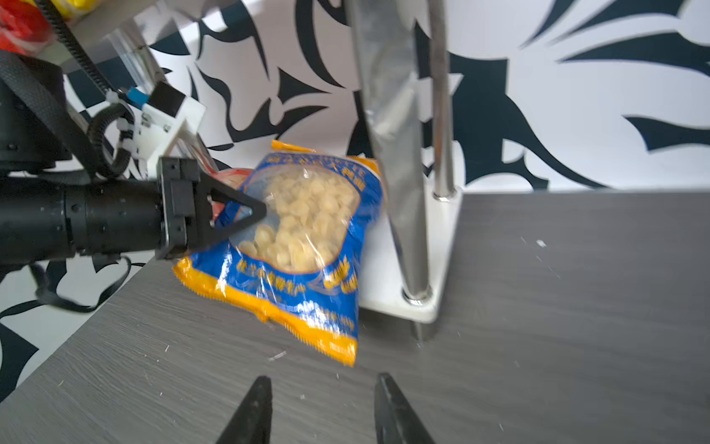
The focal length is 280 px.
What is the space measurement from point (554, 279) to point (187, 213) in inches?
15.12

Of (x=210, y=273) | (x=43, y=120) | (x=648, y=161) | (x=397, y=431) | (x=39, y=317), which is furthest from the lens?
(x=39, y=317)

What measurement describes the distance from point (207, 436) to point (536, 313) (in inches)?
14.67

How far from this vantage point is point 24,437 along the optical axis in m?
0.325

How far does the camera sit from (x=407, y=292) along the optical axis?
280mm

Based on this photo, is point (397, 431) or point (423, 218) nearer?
point (397, 431)

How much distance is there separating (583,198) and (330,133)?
41.6cm

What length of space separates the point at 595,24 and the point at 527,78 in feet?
0.247

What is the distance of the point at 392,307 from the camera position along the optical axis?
0.286 metres

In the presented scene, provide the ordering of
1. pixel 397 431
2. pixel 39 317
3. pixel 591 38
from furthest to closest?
pixel 39 317 → pixel 591 38 → pixel 397 431

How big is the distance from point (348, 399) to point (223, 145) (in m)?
0.619

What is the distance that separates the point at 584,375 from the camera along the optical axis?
0.878 ft

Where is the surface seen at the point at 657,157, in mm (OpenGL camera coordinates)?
(399, 81, -423)

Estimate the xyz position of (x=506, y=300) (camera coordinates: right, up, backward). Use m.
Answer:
(0.168, -0.083, -0.336)

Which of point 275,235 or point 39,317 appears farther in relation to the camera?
point 39,317

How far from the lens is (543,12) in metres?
0.374

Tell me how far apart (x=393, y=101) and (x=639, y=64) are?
384mm

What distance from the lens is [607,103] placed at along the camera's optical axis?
408mm

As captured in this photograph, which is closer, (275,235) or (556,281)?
(275,235)

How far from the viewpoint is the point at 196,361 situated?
0.359 m

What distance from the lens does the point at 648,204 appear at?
398 millimetres

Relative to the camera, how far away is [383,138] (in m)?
0.198

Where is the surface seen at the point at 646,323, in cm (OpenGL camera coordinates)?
(26.7, -8.8, -29.1)
